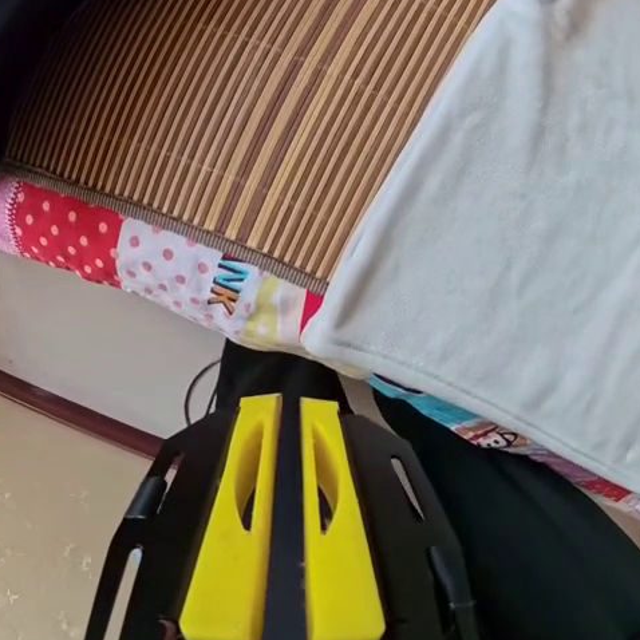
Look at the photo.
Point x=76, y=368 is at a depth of 112.8 centimeters.
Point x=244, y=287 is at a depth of 32.3 centimeters.
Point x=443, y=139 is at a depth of 28.6 centimeters.
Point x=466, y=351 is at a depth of 34.0 centimeters.
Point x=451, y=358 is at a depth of 33.9 centimeters.
